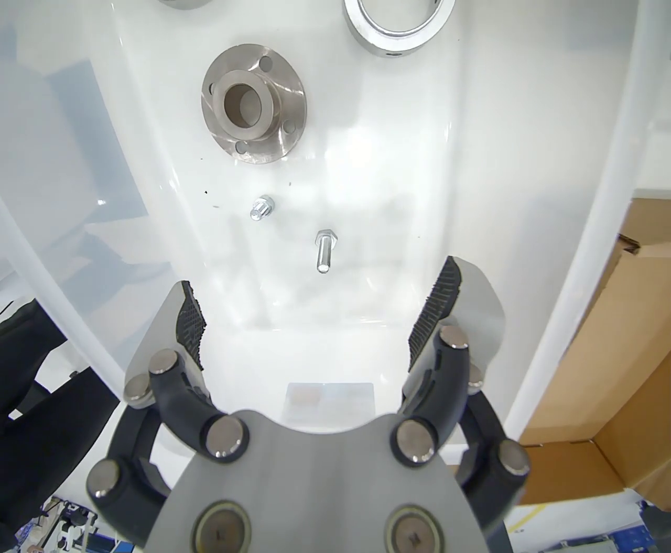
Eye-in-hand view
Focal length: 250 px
the round metal flange located at 284,103_width (cm): 5.7
